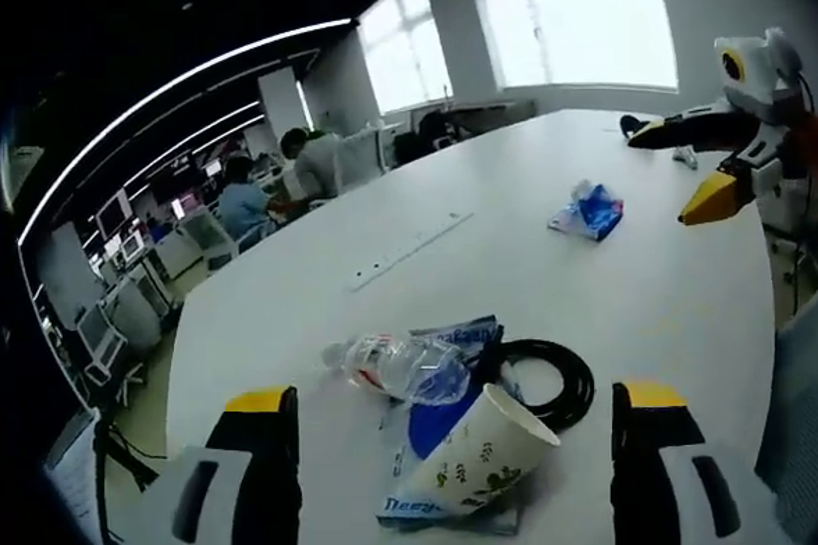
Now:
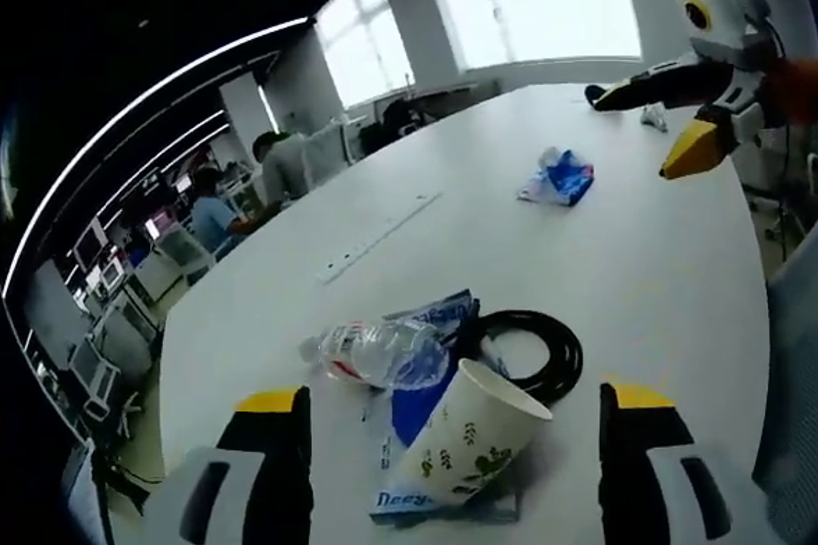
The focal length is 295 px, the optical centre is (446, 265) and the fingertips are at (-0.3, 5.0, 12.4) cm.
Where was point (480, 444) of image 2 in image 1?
[494, 462]
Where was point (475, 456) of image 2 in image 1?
[487, 473]
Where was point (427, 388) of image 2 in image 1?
[447, 405]
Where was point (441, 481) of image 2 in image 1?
[453, 493]
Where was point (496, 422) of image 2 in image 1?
[511, 444]
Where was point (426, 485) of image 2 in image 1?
[438, 495]
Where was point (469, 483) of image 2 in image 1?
[478, 496]
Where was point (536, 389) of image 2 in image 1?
[547, 417]
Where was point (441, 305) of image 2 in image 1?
[466, 327]
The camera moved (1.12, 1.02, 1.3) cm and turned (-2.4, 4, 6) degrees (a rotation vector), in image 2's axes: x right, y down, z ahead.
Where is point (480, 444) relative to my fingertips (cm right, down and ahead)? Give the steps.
In image 1: (494, 462)
Lens distortion: too large to triangulate
Depth ≈ 13.3 cm
Right of the camera ≈ 1.8 cm
Down from the camera ≈ 9.4 cm
Offset = (right, down, depth) − fingertips = (1.8, 9.4, 13.3) − (-0.3, 5.0, 12.4) = (2.1, 4.4, 0.9) cm
Is that point where the fingertips would close? no
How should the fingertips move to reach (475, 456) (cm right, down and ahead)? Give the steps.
In image 1: (487, 473)
Lens distortion: too large to triangulate
Depth ≈ 13.4 cm
Right of the camera ≈ 1.5 cm
Down from the camera ≈ 10.3 cm
Offset = (right, down, depth) − fingertips = (1.5, 10.3, 13.4) − (-0.3, 5.0, 12.4) = (1.8, 5.3, 1.0) cm
Is that point where the fingertips would close? no
